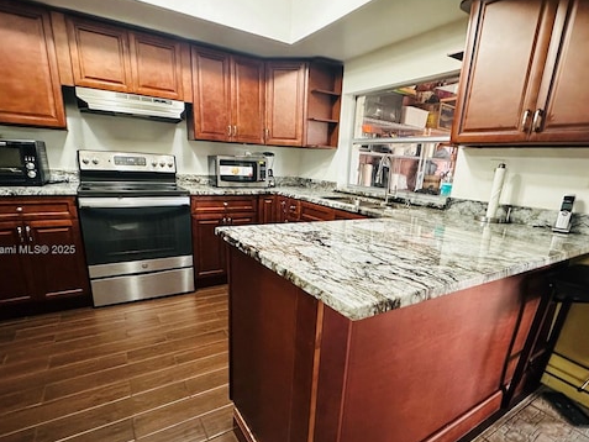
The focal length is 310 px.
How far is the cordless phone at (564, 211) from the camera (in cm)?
170.7
